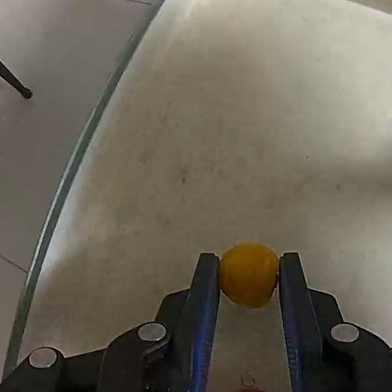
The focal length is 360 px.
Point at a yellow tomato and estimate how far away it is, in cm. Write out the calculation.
Pixel: (249, 273)
Opposite edges: (244, 306), (251, 242)
Size in pixels = √((251 - 244)² + (306 - 242)²) = 64 px
Real size ≈ 2.2 cm
Distance = focal length × real size / size in pixels = 360 × 2.2 / 64 = 12.4 cm
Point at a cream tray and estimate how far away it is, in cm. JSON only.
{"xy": [305, 100], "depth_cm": 16.2}
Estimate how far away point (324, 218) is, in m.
0.144
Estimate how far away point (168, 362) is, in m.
0.071
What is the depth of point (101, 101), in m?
0.128
